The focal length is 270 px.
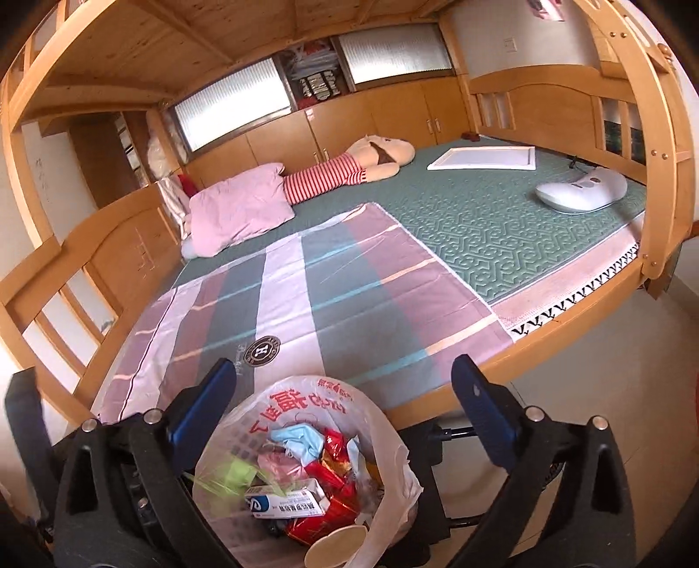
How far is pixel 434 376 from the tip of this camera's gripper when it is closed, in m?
0.278

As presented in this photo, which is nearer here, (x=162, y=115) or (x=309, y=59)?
(x=162, y=115)

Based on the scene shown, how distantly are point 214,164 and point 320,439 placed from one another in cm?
167.6

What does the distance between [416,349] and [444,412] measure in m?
0.120

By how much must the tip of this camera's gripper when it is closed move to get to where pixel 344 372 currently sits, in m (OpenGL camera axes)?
(-0.004, -0.101, -0.275)

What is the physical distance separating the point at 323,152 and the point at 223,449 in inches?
63.02

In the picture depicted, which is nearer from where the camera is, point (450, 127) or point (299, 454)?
point (299, 454)

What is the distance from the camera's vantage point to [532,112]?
90.1cm

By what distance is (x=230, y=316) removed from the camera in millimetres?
639

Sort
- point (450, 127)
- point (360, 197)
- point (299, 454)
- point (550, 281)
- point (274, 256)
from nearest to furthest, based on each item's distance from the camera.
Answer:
1. point (299, 454)
2. point (550, 281)
3. point (274, 256)
4. point (360, 197)
5. point (450, 127)

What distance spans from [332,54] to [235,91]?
2.290 ft

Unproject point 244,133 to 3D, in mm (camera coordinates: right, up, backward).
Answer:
(-621, 914, -1372)

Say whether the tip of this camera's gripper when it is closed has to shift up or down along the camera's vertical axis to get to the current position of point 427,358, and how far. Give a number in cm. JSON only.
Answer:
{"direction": "down", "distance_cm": 7.6}

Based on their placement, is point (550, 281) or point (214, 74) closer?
point (550, 281)

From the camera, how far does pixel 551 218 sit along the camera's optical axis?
531 mm

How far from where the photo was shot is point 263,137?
140.5 cm

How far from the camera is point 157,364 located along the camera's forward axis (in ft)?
1.850

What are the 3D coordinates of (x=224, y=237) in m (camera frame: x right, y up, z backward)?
(-0.530, 0.203, -1.078)

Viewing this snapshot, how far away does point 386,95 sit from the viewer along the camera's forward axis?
53.77 inches

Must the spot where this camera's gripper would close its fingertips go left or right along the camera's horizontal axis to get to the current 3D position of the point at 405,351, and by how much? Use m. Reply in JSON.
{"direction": "right", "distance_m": 0.090}

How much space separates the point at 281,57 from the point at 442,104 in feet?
3.607

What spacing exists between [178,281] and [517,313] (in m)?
1.218

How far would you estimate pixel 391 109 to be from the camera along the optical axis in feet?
4.638

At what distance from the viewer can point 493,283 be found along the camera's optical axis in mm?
445

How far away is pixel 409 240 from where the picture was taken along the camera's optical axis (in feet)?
2.133

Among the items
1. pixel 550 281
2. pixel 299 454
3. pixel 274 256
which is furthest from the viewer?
pixel 274 256

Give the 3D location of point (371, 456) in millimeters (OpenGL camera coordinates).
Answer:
(33, -231, -304)
